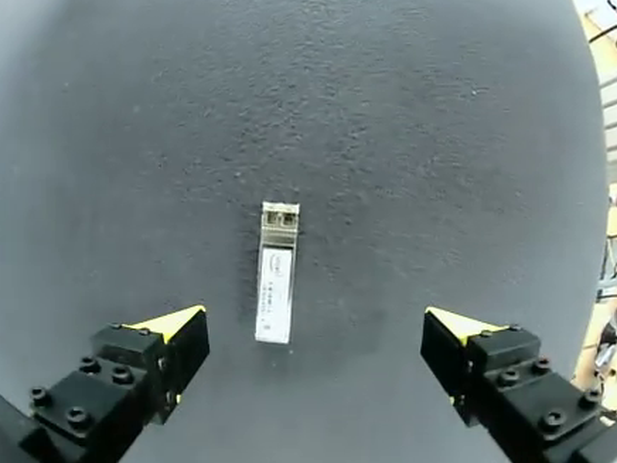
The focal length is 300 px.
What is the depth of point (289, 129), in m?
0.12
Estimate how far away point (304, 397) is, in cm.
11.1
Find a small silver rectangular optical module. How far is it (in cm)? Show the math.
Pixel: (279, 228)
Endpoints: (257, 272), (293, 274)
Size in the image = √((293 − 257)² + (274 − 272)²) = 36 px
Real size ≈ 1.3 cm
Distance from the camera = focal length × real size / size in the image = 300 × 1.3 / 36 = 10.8 cm
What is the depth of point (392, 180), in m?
0.12
